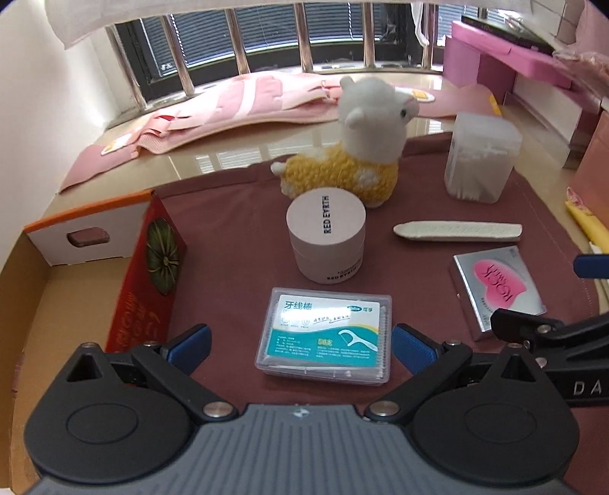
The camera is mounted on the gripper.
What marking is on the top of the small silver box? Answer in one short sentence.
It has a pink heart shape with lettering on it.
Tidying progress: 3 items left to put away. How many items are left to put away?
3 items
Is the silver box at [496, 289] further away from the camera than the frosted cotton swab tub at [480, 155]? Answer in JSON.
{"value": false}
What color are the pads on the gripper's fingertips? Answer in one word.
Blue
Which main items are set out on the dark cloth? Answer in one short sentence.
There is a stuffed animal, a round jar, a translucent tub, a slim white tool, a flat clear case and a small silver box.
